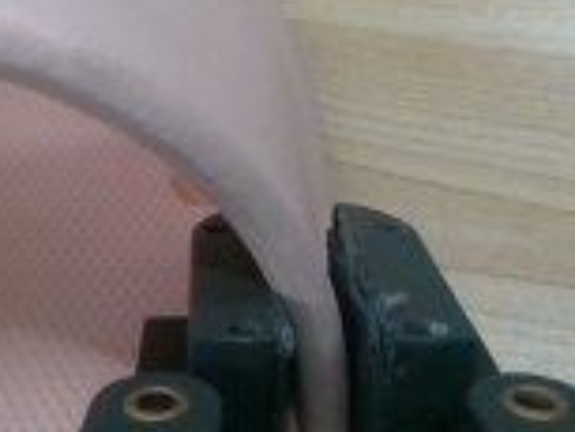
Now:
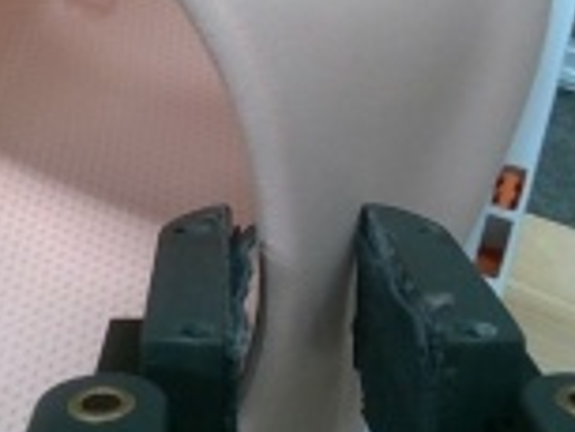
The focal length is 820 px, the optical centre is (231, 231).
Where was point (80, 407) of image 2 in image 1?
on the gripper
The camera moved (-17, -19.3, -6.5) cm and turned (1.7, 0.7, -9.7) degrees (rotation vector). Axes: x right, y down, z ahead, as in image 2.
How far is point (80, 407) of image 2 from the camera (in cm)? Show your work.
In image 1: it moves with the camera, so can't triangulate
Depth by eye ≈ 7.1 cm
